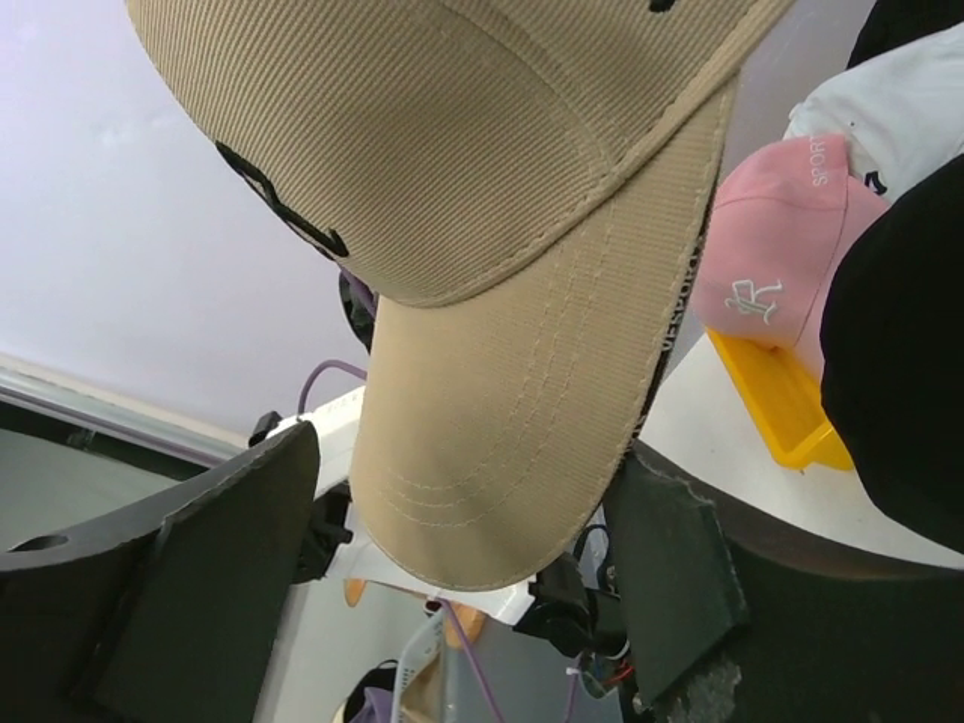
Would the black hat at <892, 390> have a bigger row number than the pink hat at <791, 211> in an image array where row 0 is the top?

Yes

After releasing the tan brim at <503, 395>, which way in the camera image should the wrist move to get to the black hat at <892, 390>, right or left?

Right

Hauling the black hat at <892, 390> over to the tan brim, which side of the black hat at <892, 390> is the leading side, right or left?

Left

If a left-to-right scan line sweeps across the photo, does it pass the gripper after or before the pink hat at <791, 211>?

Before

